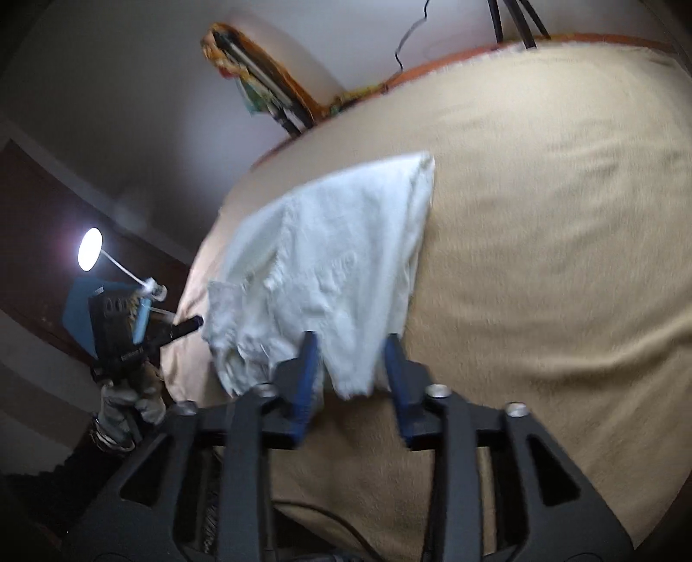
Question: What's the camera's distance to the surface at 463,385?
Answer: Looks like 12.0 centimeters.

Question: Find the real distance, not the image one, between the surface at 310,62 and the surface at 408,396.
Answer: Estimated: 58.4 centimeters.

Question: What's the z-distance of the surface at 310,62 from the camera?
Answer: Maybe 40.9 centimeters.

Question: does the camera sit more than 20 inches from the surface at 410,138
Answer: No.

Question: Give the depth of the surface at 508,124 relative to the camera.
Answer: About 17.9 centimeters.

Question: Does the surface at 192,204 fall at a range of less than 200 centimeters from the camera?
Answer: Yes.

